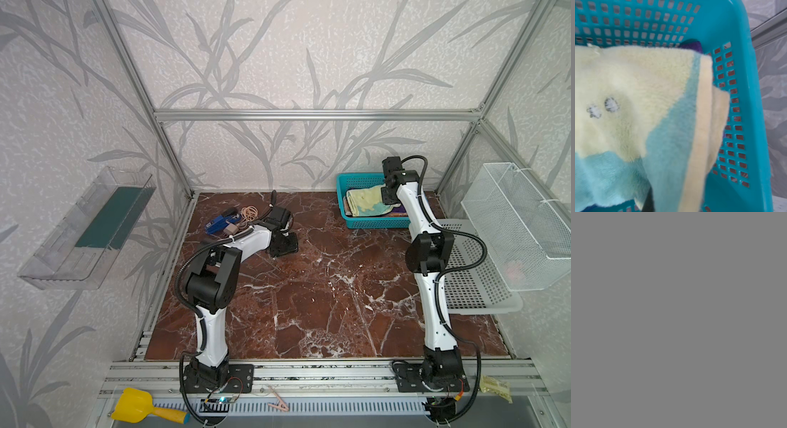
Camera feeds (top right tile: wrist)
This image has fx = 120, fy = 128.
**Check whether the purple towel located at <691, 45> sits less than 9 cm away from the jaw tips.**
no

